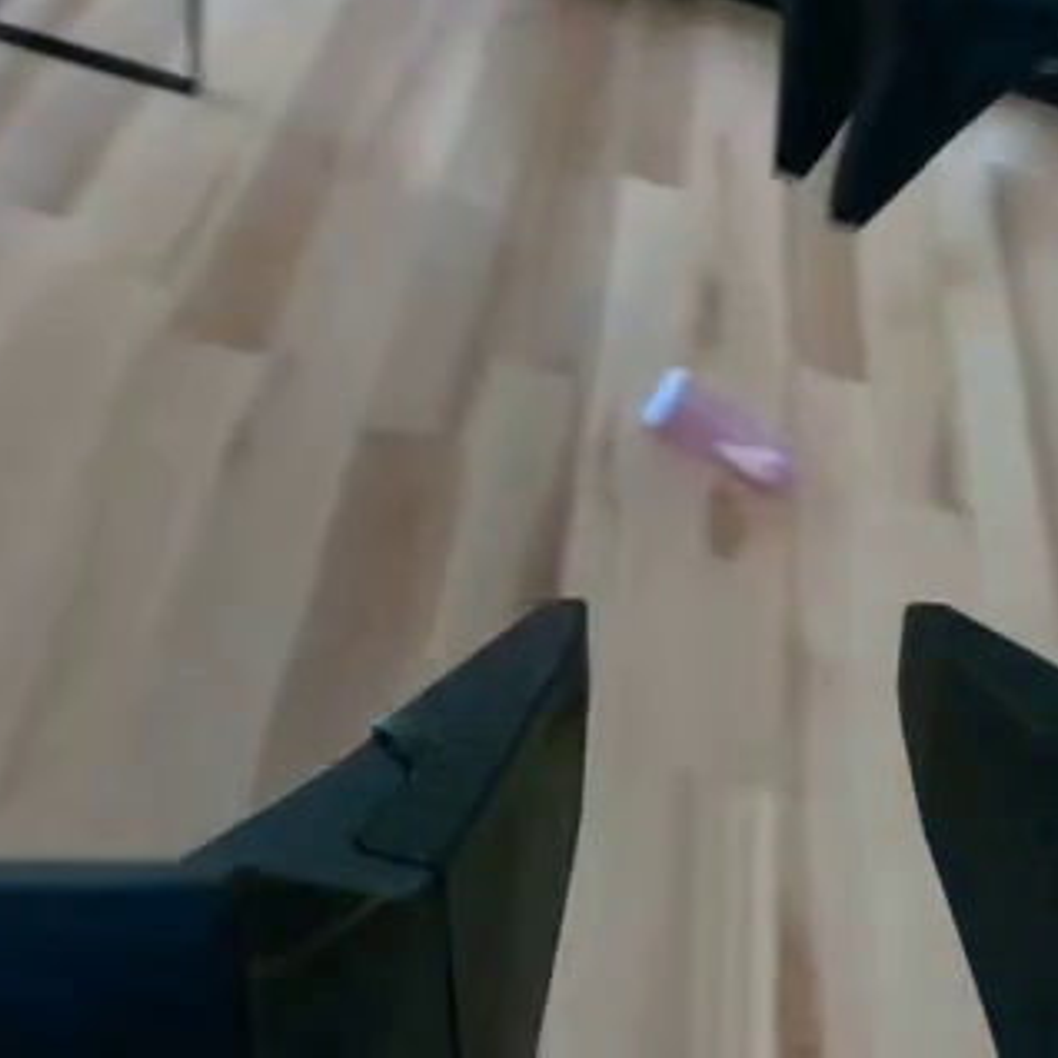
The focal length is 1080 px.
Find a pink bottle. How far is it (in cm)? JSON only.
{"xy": [693, 414], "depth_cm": 47.5}
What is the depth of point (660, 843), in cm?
36.2
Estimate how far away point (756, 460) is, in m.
0.47
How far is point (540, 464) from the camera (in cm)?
43.6
